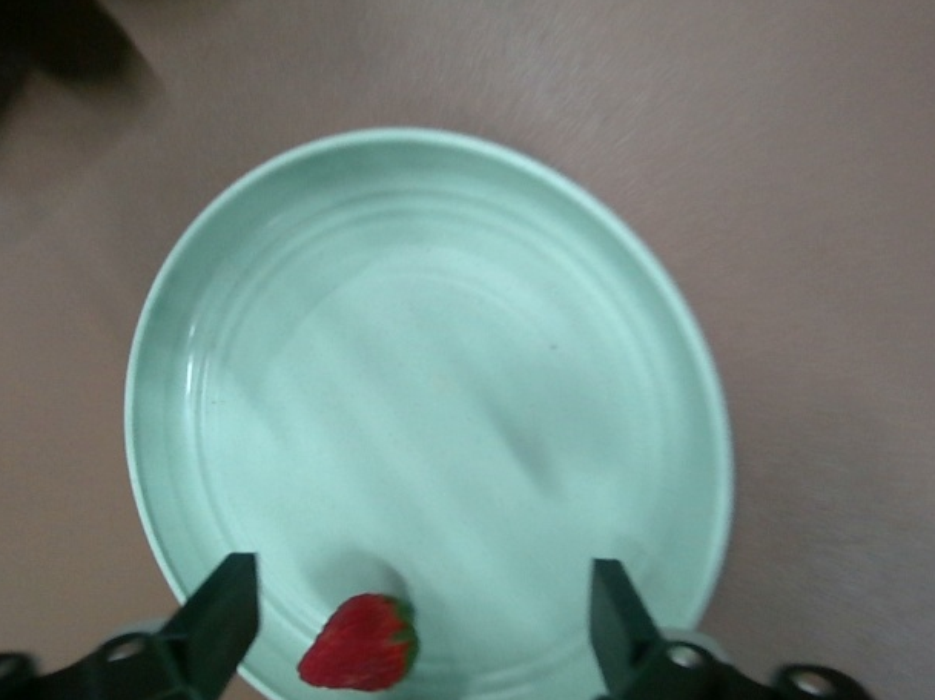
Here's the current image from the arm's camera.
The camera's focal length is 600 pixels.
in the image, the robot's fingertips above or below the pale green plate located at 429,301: below
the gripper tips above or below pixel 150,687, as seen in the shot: above
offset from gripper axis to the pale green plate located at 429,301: 1 millimetre left / 81 millimetres up
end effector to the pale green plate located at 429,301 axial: 38 millimetres
